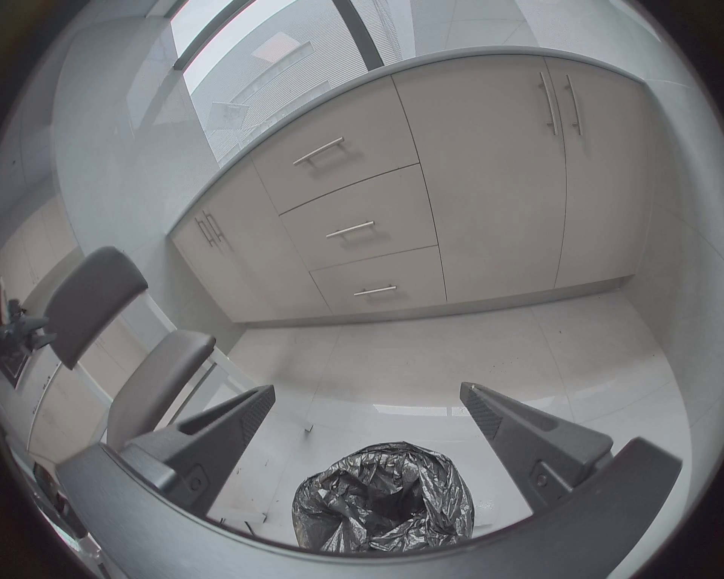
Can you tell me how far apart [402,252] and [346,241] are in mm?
173

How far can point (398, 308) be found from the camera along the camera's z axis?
704 mm

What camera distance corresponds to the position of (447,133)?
0.341 m

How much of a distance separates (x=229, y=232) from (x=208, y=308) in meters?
0.590

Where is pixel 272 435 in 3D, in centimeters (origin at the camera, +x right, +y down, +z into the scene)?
(-31.8, 52.0, 55.2)

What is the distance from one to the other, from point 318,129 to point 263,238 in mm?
412

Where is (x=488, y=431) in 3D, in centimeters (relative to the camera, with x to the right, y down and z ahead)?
(5.4, 6.1, 6.3)

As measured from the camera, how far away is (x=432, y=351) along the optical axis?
638 millimetres

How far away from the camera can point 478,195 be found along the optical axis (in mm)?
405

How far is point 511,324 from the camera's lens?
583 millimetres

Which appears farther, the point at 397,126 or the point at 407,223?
the point at 407,223

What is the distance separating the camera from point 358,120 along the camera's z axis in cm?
36.7

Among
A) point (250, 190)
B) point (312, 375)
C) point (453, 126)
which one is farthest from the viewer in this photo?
point (312, 375)

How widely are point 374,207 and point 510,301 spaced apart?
587 mm

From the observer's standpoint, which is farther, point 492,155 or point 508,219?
point 508,219

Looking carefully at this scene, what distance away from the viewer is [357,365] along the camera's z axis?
2.320 ft

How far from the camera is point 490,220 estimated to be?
1.413 feet

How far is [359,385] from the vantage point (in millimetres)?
636

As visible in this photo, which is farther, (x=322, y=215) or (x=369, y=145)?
(x=322, y=215)

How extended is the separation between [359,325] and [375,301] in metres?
0.223

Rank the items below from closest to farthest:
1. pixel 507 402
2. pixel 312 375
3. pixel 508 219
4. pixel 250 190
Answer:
1. pixel 507 402
2. pixel 508 219
3. pixel 250 190
4. pixel 312 375

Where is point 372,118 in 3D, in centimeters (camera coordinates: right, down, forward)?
(2.2, -38.9, 35.8)

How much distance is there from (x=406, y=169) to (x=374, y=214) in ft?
0.473
